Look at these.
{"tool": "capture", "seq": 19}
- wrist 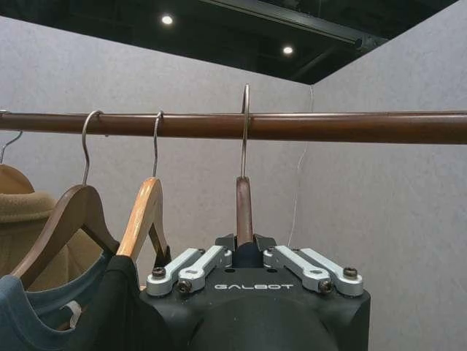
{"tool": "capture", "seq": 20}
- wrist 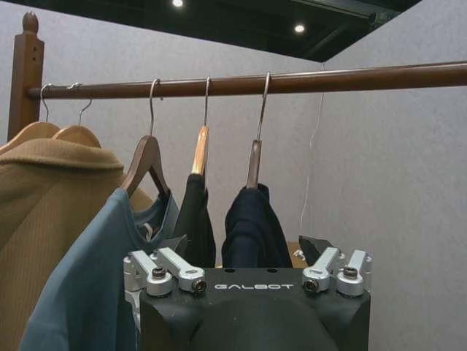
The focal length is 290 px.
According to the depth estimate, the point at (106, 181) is 0.50 metres from the camera.
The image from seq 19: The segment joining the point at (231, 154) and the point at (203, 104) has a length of 0.39 metres.
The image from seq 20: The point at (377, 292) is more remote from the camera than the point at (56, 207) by 0.79 metres.
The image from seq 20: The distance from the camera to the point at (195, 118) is 2.01 metres.
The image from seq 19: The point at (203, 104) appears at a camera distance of 1.95 metres.
